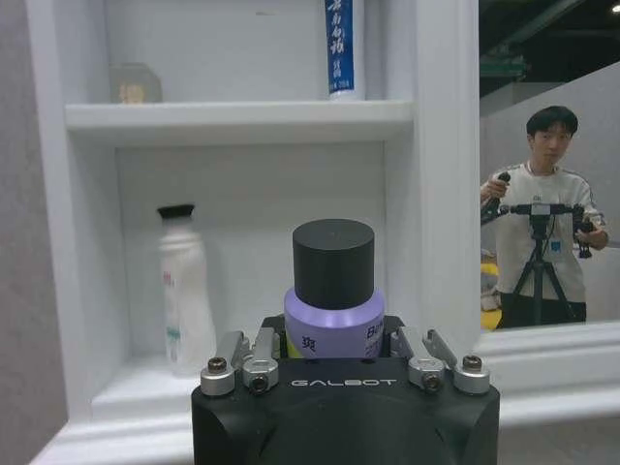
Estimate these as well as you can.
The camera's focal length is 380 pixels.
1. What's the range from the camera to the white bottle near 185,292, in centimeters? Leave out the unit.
31.6
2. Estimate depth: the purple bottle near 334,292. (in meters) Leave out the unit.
0.158
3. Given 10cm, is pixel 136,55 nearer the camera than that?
No
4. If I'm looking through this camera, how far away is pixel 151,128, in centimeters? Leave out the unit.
28.1
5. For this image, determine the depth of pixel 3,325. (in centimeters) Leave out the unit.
37.1
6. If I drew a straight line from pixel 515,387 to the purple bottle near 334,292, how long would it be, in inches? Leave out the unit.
9.4
